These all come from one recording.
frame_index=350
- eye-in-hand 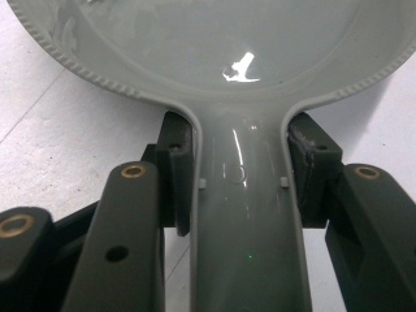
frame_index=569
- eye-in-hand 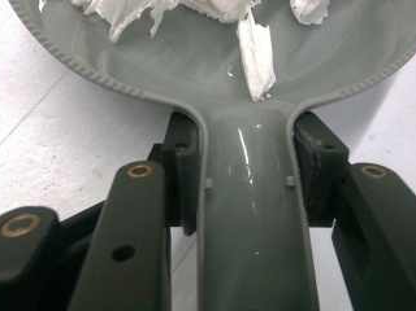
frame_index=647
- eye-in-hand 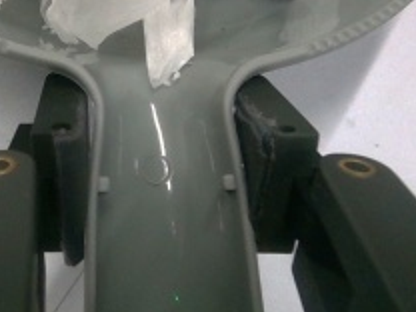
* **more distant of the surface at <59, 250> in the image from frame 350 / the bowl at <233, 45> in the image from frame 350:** bowl at <233, 45> in the image from frame 350
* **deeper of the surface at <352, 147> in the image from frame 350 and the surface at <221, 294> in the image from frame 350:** surface at <352, 147> in the image from frame 350
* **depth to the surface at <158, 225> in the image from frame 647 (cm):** 8.8
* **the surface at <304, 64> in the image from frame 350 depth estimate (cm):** 12.4
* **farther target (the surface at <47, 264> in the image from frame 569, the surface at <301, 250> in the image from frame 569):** surface at <301, 250> in the image from frame 569
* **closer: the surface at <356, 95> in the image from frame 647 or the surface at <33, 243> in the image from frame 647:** surface at <33, 243> in the image from frame 647
